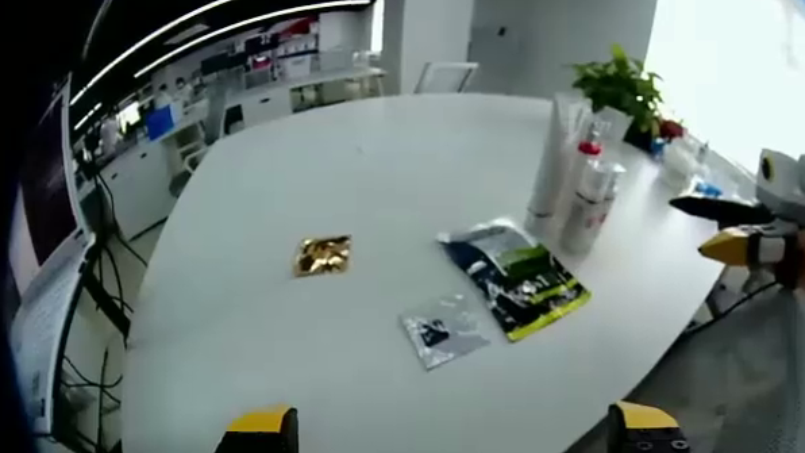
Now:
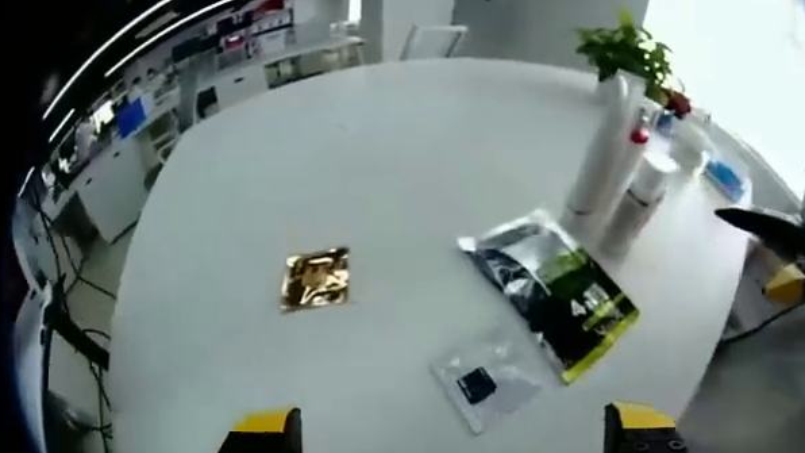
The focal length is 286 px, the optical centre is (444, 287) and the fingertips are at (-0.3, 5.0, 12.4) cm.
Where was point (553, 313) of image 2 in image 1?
[506, 288]
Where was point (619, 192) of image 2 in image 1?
[573, 197]
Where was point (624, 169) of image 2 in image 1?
[576, 177]
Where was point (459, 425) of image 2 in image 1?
[417, 363]
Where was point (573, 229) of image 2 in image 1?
[535, 230]
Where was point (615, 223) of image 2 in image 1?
[568, 222]
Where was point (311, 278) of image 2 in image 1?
[320, 254]
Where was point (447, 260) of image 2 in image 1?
[427, 248]
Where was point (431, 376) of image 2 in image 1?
[400, 326]
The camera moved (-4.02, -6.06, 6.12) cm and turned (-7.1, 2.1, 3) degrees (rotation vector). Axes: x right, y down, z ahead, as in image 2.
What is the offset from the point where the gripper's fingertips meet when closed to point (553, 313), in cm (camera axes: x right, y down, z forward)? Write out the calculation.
Match in image 1: (506, 288)
Lens distortion: small
Without the rotation = (506, 288) rotated by (7.1, -2.1, -3) degrees = (495, 250)
Parallax in y = 250 - 313 = -63 px
Pixels from centre = 250 - 287 = -37 px
Depth = (focal length * move down - pixels from centre * move ahead) / parallax = (286 * (-6.06) - (-37) * 6.12) / (-63) = (-1733.16 - (-226.44)) / (-63) = -1506.72 / (-63) = 23.9 cm
Right of the camera ≈ 9.5 cm
Down from the camera ≈ 2.2 cm
From the fingertips = (right, down, depth) - fingertips = (9.5, 2.2, 23.9) - (-0.3, 5.0, 12.4) = (9.8, -2.8, 11.5) cm
Between the fingers? no
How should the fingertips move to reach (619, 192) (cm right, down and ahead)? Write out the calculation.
Match in image 1: (573, 197)
Lens distortion: too large to triangulate
Depth by eye ≈ 24.7 cm
Right of the camera ≈ 18.3 cm
Down from the camera ≈ -9.9 cm
From the fingertips = (right, down, depth) - fingertips = (18.3, -9.9, 24.7) - (-0.3, 5.0, 12.4) = (18.6, -14.9, 12.3) cm
Between the fingers? no
